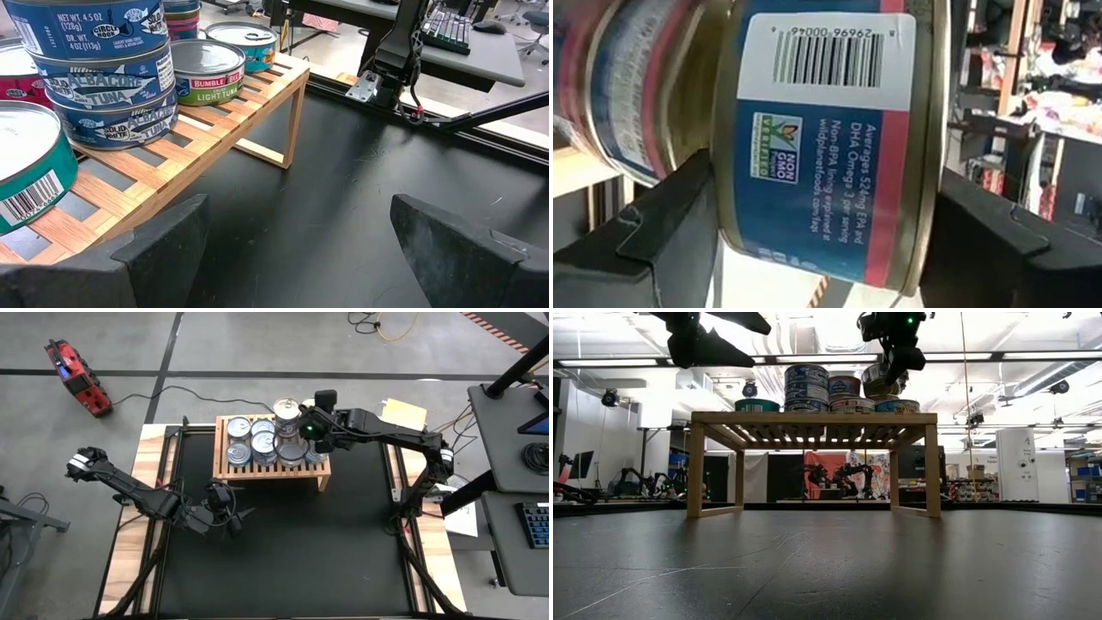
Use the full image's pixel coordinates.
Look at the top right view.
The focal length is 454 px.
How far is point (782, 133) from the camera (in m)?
0.088
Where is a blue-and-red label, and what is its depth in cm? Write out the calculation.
Location: (832, 113)
Edge pixels: (716, 113), (909, 126)
Size in the image = sqrt((909 - 716)^2 + (126 - 113)^2) = 193 px
True size: about 3.8 cm
Depth = focal length * true size / size in the image = 454 * 3.8 / 193 = 8.9 cm
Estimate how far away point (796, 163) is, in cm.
8.8
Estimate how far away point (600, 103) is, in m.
0.143
